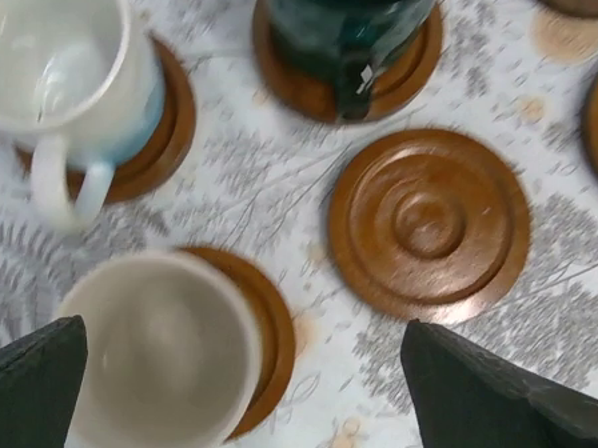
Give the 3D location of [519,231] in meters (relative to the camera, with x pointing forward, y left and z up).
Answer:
(0.318, -0.118, -0.005)

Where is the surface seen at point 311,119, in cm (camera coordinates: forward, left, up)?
(33.4, -0.6, 5.9)

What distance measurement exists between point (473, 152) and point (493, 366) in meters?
0.23

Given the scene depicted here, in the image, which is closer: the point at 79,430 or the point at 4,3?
the point at 79,430

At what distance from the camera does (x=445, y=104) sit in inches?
13.41

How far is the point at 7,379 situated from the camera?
9.6 centimetres

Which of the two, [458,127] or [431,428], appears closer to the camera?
[431,428]

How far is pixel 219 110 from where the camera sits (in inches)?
13.35

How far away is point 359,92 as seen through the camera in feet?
0.88

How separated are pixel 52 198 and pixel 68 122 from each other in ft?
0.11

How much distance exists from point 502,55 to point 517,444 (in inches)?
11.75

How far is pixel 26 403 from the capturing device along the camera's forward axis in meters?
0.10

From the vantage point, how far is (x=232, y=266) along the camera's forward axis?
31.6 cm

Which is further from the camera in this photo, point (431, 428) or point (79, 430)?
point (79, 430)

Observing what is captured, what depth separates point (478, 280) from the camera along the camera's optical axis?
316 millimetres

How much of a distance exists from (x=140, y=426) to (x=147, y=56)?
171mm

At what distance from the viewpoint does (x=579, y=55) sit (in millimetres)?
346

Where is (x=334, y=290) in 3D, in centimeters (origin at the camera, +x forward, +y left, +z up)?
(32.2, -1.9, -3.7)

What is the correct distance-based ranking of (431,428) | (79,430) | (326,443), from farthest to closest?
(326,443)
(79,430)
(431,428)

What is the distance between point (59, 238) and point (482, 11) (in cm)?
28.0

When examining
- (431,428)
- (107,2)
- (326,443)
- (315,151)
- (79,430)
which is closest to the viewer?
(431,428)

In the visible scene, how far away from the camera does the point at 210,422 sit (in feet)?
0.71
